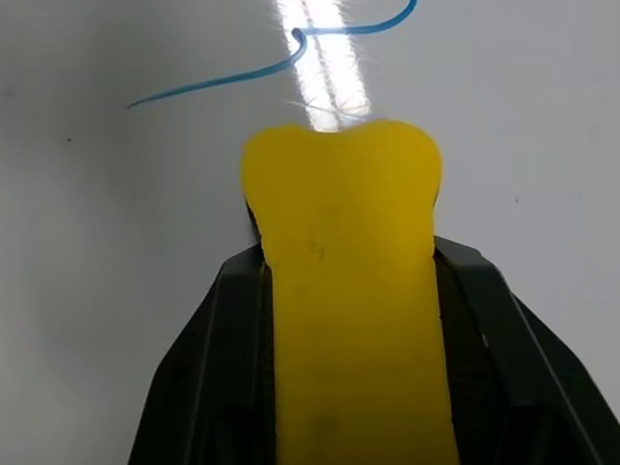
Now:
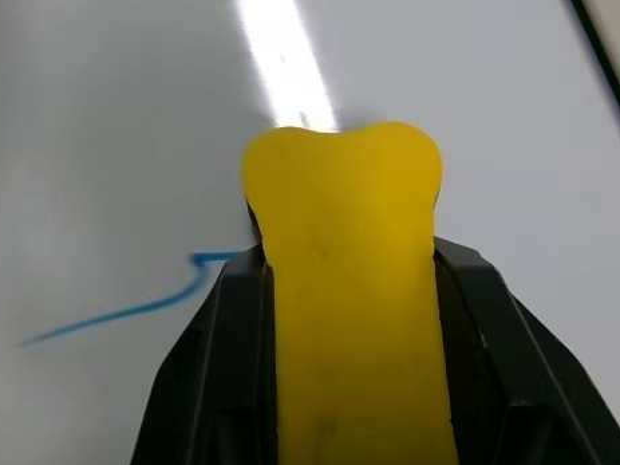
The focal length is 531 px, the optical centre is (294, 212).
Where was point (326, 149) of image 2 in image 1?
moved
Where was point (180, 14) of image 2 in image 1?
out of view
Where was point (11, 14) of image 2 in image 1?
out of view
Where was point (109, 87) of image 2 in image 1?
out of view
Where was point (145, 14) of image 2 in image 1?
out of view
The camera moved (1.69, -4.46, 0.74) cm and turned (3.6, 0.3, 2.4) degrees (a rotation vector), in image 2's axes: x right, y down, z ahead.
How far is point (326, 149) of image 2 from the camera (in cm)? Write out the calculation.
Same point in image 1: it moved, so can't triangulate
Depth by eye ≈ 9.3 cm
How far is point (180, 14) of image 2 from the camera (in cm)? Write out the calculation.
Same point in image 1: out of view, so can't triangulate
Depth by eye ≈ 12.5 cm
